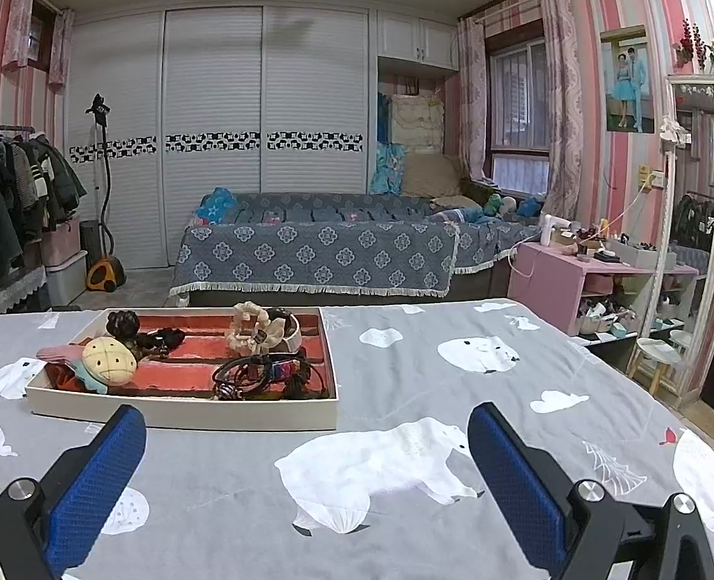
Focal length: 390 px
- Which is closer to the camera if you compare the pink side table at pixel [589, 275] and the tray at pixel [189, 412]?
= tray
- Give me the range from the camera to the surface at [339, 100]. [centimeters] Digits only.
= 342.1
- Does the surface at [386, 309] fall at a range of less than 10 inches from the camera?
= no
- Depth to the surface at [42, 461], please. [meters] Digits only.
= 0.242
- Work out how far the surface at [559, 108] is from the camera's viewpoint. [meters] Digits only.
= 2.207
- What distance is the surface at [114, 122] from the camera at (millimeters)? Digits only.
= 2893
